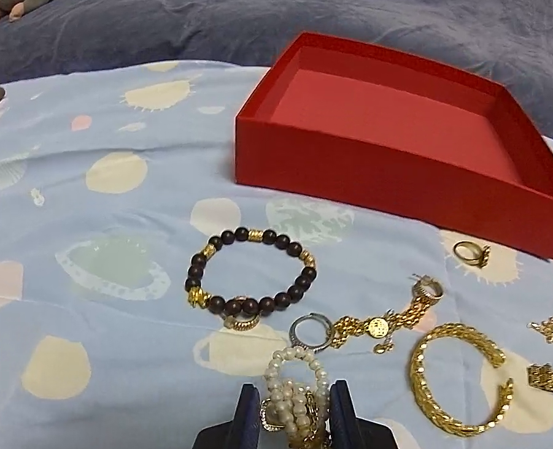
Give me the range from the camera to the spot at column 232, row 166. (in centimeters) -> The spot at column 232, row 166 sits about 26.1 centimeters away.
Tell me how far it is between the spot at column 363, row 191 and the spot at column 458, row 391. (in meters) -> That's roughly 0.131 meters.
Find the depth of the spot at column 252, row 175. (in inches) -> I'd say 9.5 inches.
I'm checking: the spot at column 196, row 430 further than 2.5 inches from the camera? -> yep
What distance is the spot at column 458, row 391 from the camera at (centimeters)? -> It's roughly 15.3 centimeters from the lens.
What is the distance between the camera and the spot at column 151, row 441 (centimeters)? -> The camera is 12.6 centimeters from the spot at column 151, row 441.
